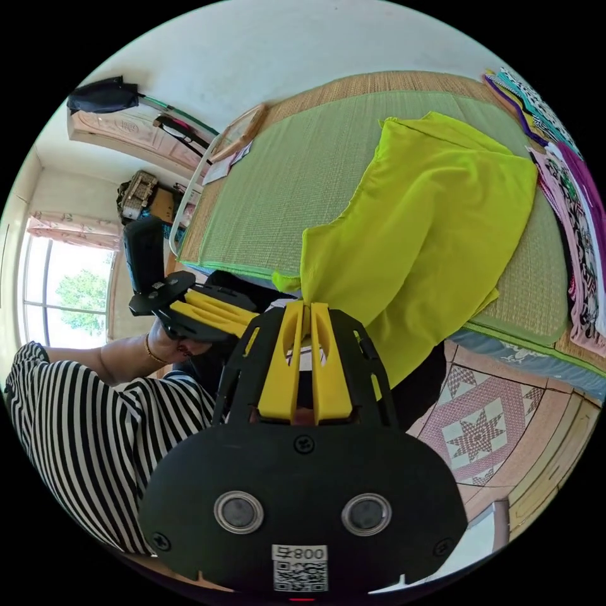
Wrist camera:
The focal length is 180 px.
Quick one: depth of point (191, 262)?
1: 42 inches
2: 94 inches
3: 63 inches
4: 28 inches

4

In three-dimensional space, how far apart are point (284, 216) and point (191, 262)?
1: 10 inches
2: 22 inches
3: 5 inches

2

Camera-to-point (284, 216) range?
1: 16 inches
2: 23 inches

1

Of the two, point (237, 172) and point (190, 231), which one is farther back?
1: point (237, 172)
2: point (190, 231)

2

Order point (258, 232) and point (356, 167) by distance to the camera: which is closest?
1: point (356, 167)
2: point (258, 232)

1

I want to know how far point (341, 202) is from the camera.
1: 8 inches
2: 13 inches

2

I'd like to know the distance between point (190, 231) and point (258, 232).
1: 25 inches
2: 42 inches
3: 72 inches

1

